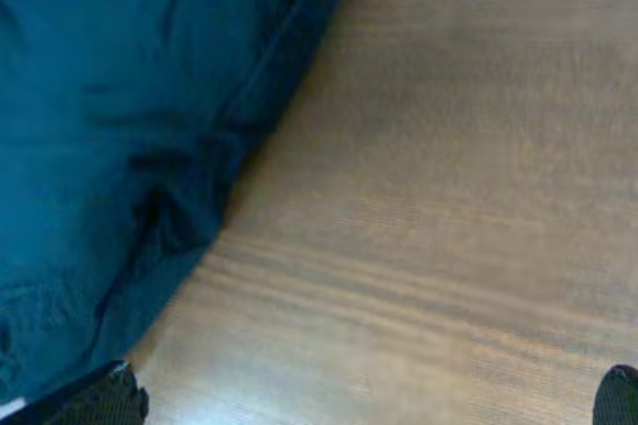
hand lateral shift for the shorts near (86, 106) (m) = 0.207 to the left
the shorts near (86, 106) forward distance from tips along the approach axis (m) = 0.281
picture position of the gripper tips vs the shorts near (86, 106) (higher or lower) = lower
